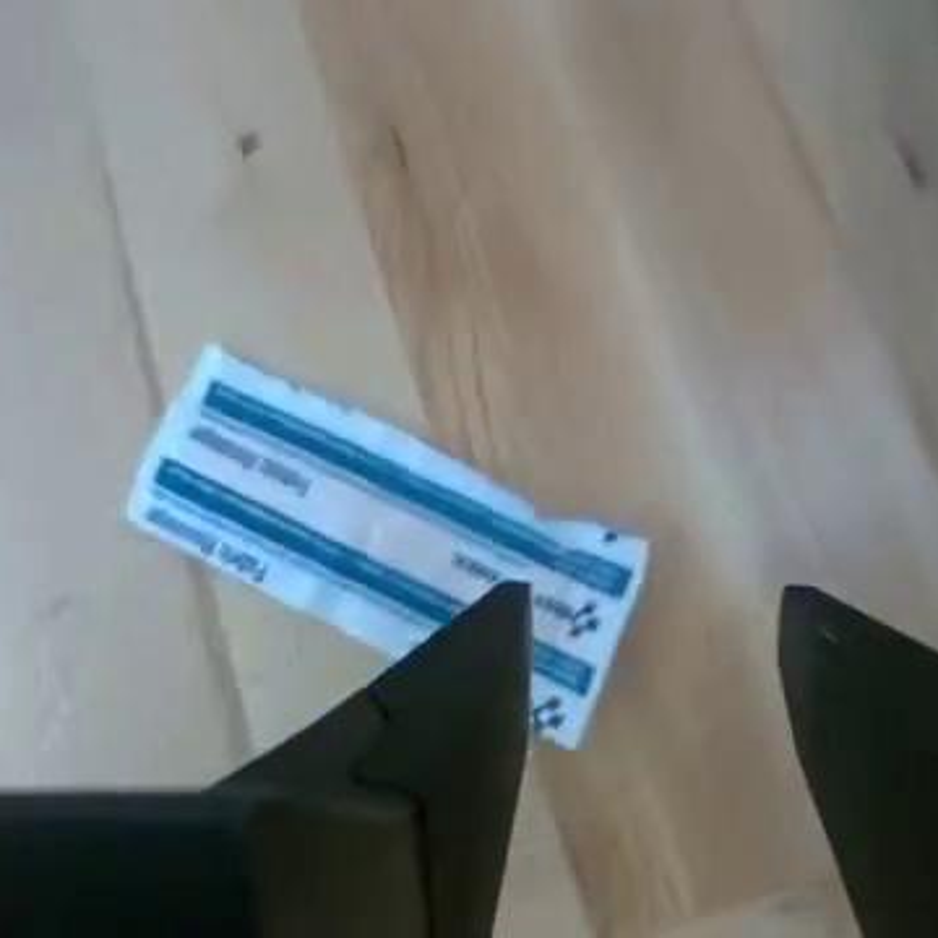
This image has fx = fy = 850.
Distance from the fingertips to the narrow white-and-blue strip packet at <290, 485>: 3 inches.
